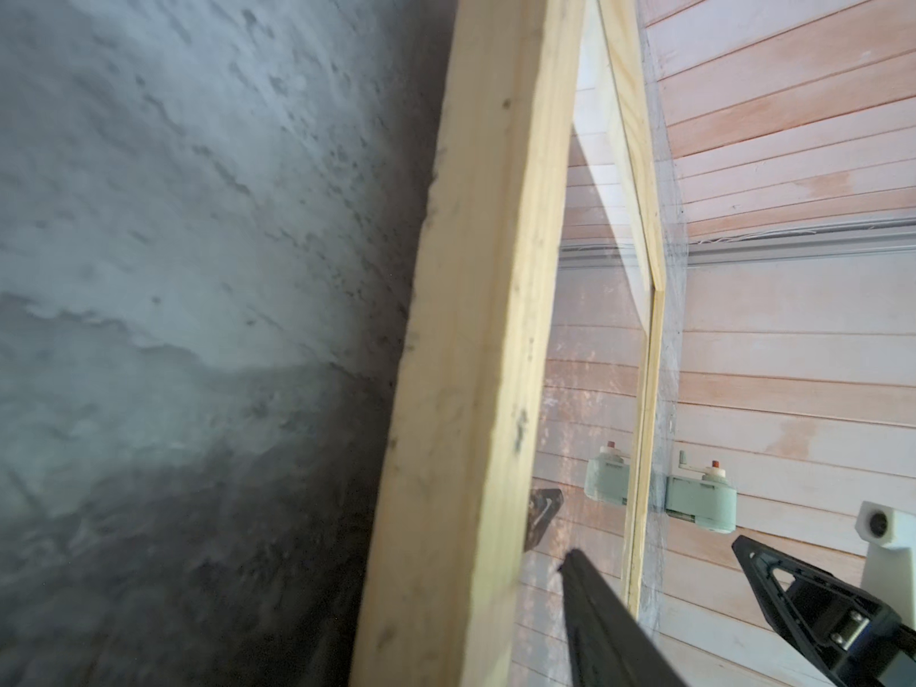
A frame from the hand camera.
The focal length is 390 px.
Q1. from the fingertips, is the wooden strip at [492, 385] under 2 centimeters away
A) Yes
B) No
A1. B

